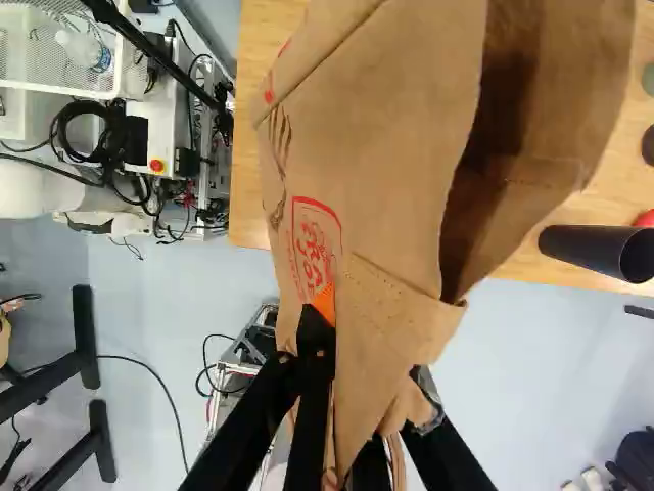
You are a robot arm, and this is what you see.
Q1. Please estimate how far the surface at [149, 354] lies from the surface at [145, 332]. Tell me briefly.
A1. They're about 0.13 meters apart.

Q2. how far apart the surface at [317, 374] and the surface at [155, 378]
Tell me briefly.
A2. Around 1.73 meters.

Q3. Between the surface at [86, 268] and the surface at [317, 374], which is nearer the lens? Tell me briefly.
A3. It looks like the surface at [317, 374] is nearer.

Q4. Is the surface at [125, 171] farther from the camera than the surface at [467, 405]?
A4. No

